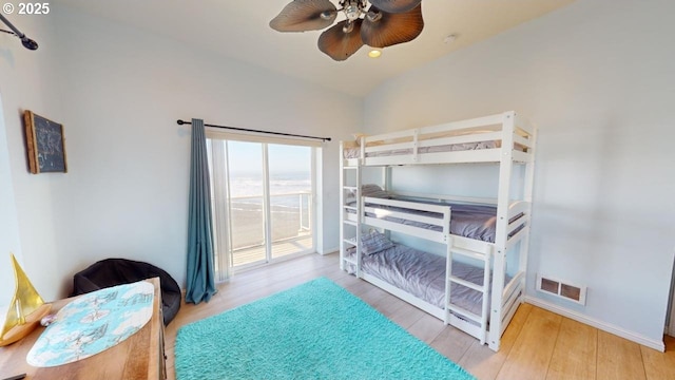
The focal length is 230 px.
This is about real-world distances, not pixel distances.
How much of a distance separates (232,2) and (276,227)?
9.03 feet

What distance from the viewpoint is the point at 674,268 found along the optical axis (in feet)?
6.10

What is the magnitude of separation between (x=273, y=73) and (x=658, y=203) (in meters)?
3.96

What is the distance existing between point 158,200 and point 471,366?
3192 millimetres

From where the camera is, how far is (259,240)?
3.40 metres

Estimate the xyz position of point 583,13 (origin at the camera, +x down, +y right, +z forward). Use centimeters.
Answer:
(-154, 215, 197)

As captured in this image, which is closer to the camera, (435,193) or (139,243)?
(139,243)

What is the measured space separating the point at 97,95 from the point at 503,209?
359 cm

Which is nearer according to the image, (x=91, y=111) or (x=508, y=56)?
(x=91, y=111)

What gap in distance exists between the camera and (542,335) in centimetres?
194

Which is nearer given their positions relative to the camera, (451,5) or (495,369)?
(495,369)

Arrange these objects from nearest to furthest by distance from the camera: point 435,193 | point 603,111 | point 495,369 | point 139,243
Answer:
point 495,369
point 603,111
point 139,243
point 435,193

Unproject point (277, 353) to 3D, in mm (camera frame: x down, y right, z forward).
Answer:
(1274, -466, 1763)

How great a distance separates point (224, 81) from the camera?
2.67 meters

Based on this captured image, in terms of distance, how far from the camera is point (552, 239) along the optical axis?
224cm

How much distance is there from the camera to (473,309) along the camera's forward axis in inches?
77.9

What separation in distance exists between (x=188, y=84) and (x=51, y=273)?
1.98 meters

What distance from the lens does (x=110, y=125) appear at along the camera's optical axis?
82.5 inches

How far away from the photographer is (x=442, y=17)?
219 cm

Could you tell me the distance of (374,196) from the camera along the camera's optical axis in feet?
9.95

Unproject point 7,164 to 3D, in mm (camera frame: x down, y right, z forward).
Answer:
(-140, -1789, 1224)

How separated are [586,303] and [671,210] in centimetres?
99

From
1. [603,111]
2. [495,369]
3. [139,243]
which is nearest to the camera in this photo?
[495,369]
